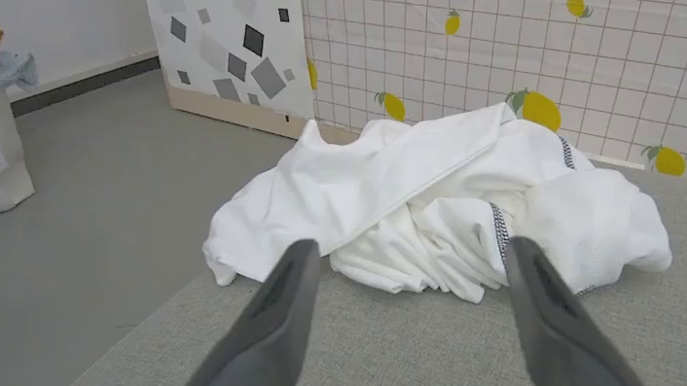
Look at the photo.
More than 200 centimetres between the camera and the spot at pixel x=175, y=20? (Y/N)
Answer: N
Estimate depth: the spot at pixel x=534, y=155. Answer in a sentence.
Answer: From the look of it, the spot at pixel x=534, y=155 is 31.9 centimetres from the camera.
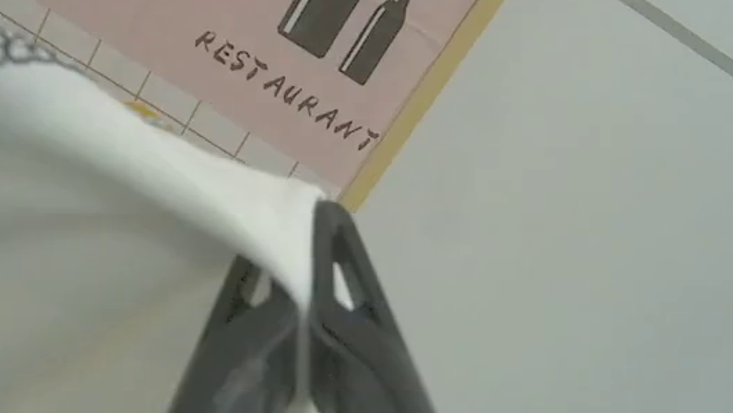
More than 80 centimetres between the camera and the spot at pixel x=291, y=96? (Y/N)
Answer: N
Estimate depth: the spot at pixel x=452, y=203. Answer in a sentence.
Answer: From the look of it, the spot at pixel x=452, y=203 is 75.4 centimetres from the camera.
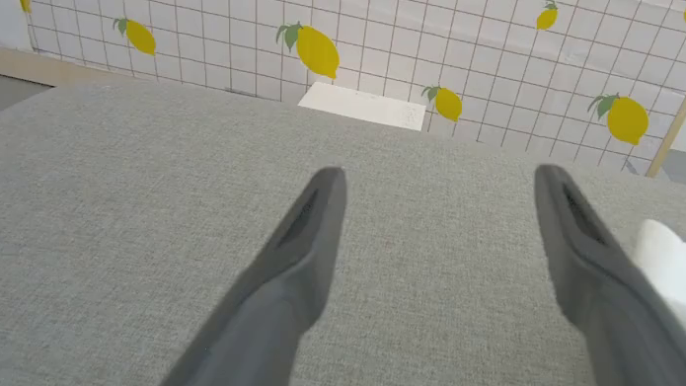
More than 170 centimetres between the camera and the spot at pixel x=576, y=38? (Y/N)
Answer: N
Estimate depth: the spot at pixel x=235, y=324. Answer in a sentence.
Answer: From the look of it, the spot at pixel x=235, y=324 is 7.5 centimetres from the camera.
